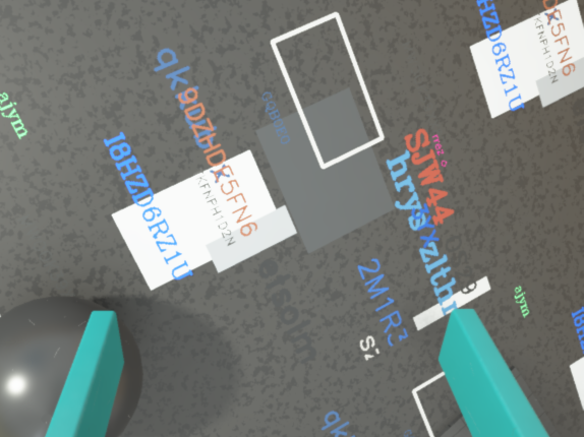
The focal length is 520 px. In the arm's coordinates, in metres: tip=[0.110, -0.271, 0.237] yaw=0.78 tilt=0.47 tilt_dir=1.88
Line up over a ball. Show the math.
Ball: at (36, 375)
Spot straight below the gripper: (194, 242)
Offset right in the picture ≈ -0.068 m
Offset up in the picture ≈ -0.037 m
Picture right, in the arm's axes = (cos(yaw), sin(yaw)) = (cos(0.78), sin(0.78)) = (0.711, 0.703)
Picture up, in the arm's axes = (-sin(yaw), cos(yaw)) = (-0.703, 0.711)
Move = offset right * picture right + offset up * picture up = -0.068 * (0.711, 0.703) + (-0.037) * (-0.703, 0.711) = (-0.022, -0.074) m
Goal = tip + move = (0.110, -0.271) + (-0.022, -0.074) = (0.088, -0.345) m
Distance to move = sqrt((-0.022)^2 + (-0.074)^2) = 0.077 m
Already lined up (within 0.02 m)? 0.077 >= 0.02, so no
